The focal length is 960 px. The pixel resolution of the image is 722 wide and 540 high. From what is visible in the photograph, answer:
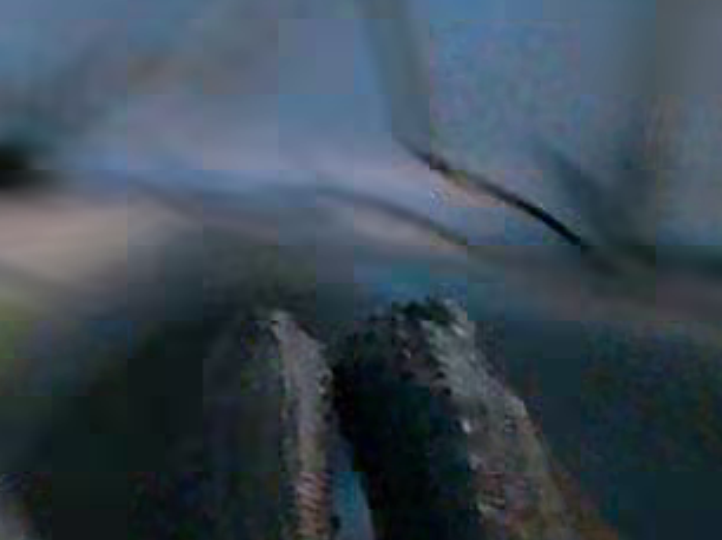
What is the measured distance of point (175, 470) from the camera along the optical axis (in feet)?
0.237

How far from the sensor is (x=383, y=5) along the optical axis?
0.606 meters

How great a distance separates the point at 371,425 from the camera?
0.086m

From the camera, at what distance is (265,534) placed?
0.211 feet

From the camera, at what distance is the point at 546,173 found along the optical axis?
0.621 metres

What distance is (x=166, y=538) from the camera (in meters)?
0.065

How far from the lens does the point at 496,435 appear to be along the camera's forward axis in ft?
0.246
